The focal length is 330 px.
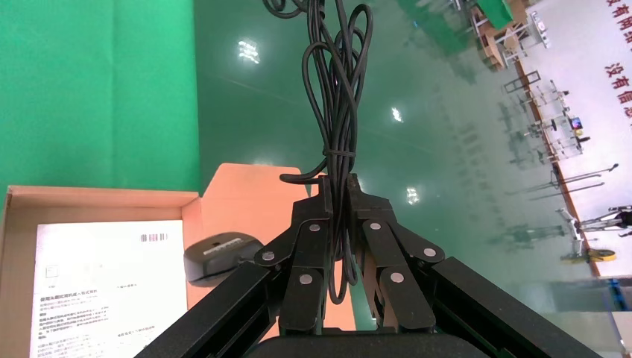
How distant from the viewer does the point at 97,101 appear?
0.420m

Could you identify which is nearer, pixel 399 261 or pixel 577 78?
pixel 399 261

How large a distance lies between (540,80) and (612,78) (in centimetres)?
62.9

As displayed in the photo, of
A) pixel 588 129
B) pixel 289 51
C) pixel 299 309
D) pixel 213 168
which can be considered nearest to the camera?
pixel 299 309

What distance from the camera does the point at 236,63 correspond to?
0.623m

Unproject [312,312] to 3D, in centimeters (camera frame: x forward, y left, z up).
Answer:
(7.9, 0.1, -3.2)

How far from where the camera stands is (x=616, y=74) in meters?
3.352

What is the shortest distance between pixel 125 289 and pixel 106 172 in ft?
0.474

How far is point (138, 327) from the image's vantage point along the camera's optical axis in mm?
372

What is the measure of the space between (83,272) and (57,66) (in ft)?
0.840

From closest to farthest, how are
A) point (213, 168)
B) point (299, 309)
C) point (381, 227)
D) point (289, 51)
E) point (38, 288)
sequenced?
1. point (299, 309)
2. point (381, 227)
3. point (38, 288)
4. point (213, 168)
5. point (289, 51)

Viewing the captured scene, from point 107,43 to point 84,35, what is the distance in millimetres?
27

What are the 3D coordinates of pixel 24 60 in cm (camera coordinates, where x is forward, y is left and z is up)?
(37.6, 34.3, 14.3)

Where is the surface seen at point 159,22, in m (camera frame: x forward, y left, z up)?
(0.526, 0.258, 0.262)

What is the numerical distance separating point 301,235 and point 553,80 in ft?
15.266

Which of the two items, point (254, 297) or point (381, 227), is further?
point (381, 227)

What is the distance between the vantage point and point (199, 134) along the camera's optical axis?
518 mm

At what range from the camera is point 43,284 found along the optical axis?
32.6 centimetres

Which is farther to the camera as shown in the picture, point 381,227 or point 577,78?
point 577,78

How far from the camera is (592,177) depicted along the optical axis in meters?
3.461

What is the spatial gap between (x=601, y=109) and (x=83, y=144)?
14.897ft

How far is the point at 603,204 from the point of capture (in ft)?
11.106

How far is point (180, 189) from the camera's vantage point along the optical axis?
0.465 meters
